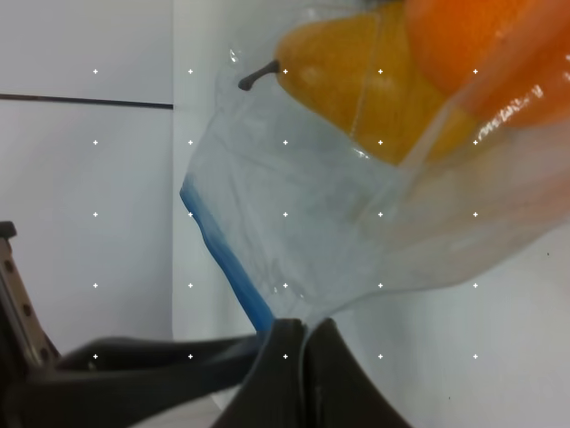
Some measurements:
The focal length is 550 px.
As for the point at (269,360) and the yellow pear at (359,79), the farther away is the yellow pear at (359,79).
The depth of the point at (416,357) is 286 millimetres.
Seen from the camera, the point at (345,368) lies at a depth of 93 millimetres.
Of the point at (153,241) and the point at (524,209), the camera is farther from the point at (153,241).
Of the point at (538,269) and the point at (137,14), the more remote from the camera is the point at (137,14).
